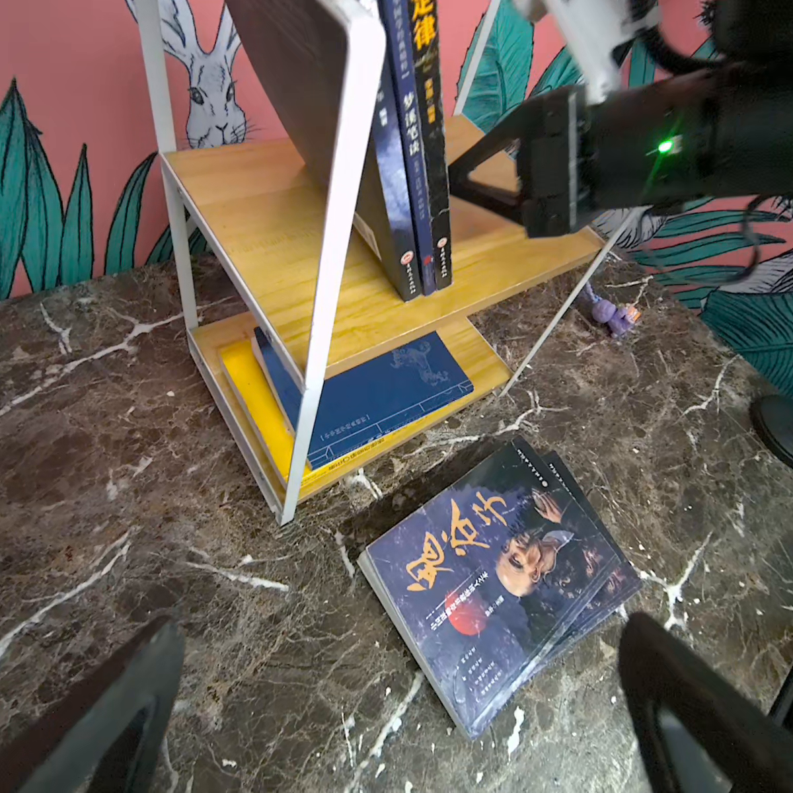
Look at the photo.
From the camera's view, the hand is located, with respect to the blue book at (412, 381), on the left.
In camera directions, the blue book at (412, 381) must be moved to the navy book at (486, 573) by 0.064 m right, 0.158 m down and 0.052 m back.
